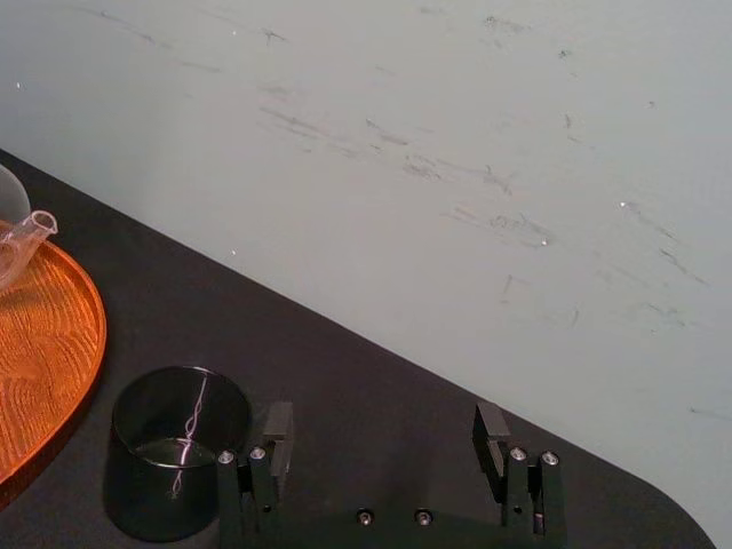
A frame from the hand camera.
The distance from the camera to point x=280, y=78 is 38.2 centimeters.
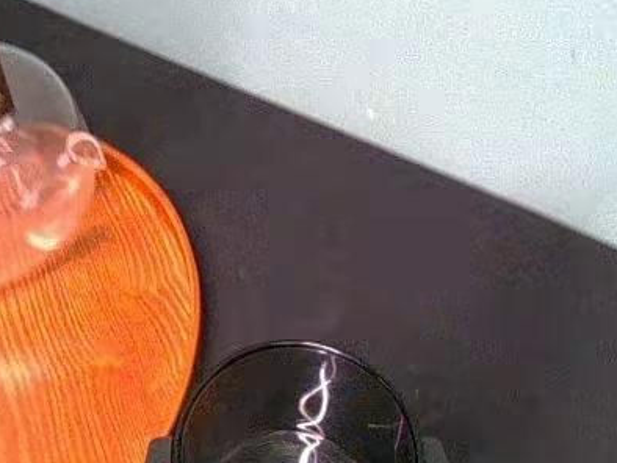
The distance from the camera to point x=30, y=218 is 26.8 centimeters.
